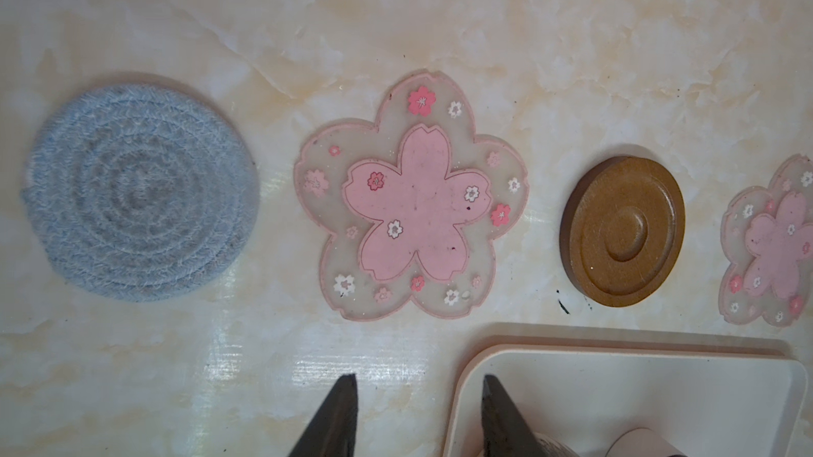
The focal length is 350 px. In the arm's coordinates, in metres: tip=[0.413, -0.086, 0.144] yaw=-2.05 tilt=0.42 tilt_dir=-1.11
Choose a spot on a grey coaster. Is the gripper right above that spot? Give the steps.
Grey coaster: pixel (139, 193)
Going straight down, the gripper lands at: (362, 252)
Error right in the picture ≈ -0.115 m
Error up in the picture ≈ 0.039 m
Picture right, in the arm's axes = (cos(yaw), sin(yaw)) = (cos(-2.05), sin(-2.05)) = (-0.461, -0.887)
Picture up, in the arm's axes = (-sin(yaw), cos(yaw)) = (0.887, -0.461)
Move = error right × picture right + error up × picture up = -0.115 × (-0.461, -0.887) + 0.039 × (0.887, -0.461) = (0.088, 0.084) m
Goal = tip + move = (0.413, -0.086) + (0.088, 0.084) = (0.501, -0.002) m
Length of the move = √(0.088² + 0.084²) = 0.122 m
Lined up (within 0.02 m)? 0.122 ≥ 0.02, so no
